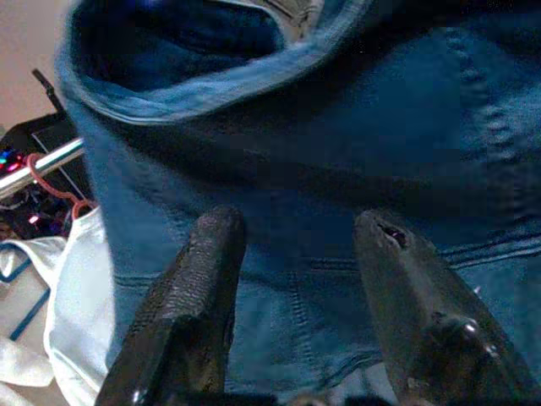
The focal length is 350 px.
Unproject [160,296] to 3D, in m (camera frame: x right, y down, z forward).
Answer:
(-0.021, 0.017, 0.062)

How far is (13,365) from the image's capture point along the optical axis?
363 millimetres

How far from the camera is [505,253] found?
0.628 feet

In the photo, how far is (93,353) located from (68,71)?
13.77 inches

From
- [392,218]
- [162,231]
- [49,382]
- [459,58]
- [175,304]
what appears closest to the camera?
[175,304]

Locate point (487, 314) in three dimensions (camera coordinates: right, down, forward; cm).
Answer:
(3.9, 2.0, 6.1)

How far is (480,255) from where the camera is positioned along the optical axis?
194mm

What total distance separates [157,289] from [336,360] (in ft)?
0.643

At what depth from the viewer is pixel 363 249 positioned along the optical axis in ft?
0.315

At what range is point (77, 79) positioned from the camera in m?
0.153

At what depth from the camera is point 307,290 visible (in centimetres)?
20.1

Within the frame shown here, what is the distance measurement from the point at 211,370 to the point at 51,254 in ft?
1.623

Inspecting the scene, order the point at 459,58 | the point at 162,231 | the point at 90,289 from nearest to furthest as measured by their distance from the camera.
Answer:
the point at 459,58 → the point at 162,231 → the point at 90,289

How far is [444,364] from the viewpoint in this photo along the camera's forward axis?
6.1 centimetres

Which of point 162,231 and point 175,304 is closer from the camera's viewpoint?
point 175,304

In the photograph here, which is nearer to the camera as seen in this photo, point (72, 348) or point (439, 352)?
point (439, 352)

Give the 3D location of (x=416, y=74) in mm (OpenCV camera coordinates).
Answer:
(65, -58, 154)

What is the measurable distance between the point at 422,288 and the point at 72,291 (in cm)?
43.9

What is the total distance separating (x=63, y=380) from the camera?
35.7 cm

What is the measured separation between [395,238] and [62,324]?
417mm

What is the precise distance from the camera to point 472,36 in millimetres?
150

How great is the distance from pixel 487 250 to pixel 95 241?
0.453 m

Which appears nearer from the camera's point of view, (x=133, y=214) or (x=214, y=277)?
(x=214, y=277)
